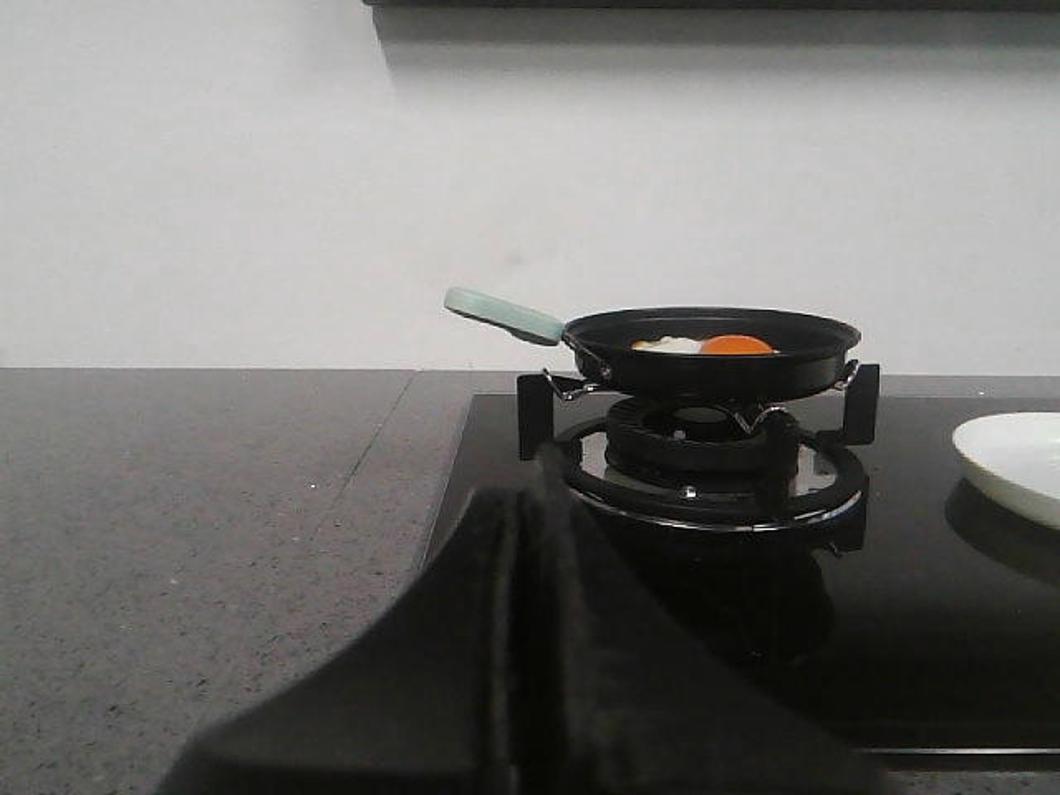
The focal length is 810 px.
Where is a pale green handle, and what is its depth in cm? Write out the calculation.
Position in the image: (501, 313)
Opposite edges: (446, 297), (563, 336)
Size in the image = sqrt((563 - 446)^2 + (336 - 297)^2) = 123 px
Actual size ≈ 6.2 cm
Distance = focal length * actual size / size in the image = 810 * 6.2 / 123 = 40.8 cm
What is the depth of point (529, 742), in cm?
8.1
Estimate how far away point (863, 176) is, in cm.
70.9
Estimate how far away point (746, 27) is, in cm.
67.8
